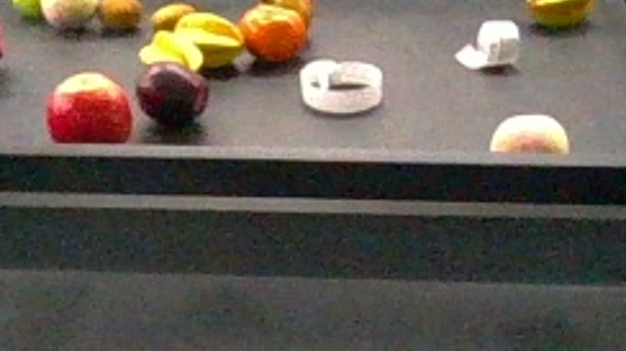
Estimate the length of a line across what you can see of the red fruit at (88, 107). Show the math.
True size ≈ 8.8 cm
Endpoints: (47, 107), (129, 107)
Size in the image = 129 - 47 = 82 px
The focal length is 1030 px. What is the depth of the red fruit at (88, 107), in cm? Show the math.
Depth = focal length · true size / size in the image = 1030 · 8.8 / 82 = 110.5 cm
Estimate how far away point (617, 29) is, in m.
1.432
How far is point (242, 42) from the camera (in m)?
1.343
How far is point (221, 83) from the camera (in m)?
1.296
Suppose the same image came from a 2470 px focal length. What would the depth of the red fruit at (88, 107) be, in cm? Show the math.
Depth = focal length · true size / size in the image = 2470 · 8.8 / 82 = 265.1 cm
